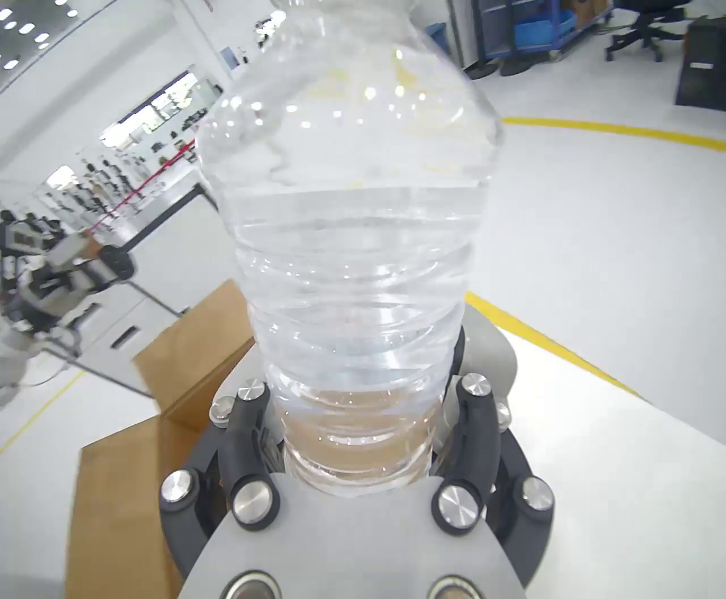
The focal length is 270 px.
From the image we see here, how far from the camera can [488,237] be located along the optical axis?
150.1 centimetres

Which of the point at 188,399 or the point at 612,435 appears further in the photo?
the point at 188,399

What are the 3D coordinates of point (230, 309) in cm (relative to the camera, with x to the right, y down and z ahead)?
(-22.3, 1.6, 47.5)

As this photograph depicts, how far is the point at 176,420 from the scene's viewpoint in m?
0.442

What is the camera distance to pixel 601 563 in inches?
9.75

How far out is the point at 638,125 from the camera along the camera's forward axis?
1.479m

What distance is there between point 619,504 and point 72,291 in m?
0.710

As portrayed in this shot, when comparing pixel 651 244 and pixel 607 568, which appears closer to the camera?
pixel 607 568

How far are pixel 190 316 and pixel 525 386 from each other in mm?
547

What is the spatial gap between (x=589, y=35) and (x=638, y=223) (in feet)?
9.545

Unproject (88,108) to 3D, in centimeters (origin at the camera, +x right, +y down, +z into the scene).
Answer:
(-421.5, -303.0, 381.5)

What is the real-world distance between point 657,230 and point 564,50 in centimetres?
267.4

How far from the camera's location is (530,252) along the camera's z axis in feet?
4.350

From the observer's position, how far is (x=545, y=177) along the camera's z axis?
5.150 feet

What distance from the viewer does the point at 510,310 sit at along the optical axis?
1.200 meters

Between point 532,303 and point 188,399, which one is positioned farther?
point 532,303

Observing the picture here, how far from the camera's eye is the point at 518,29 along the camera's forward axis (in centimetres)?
241.4
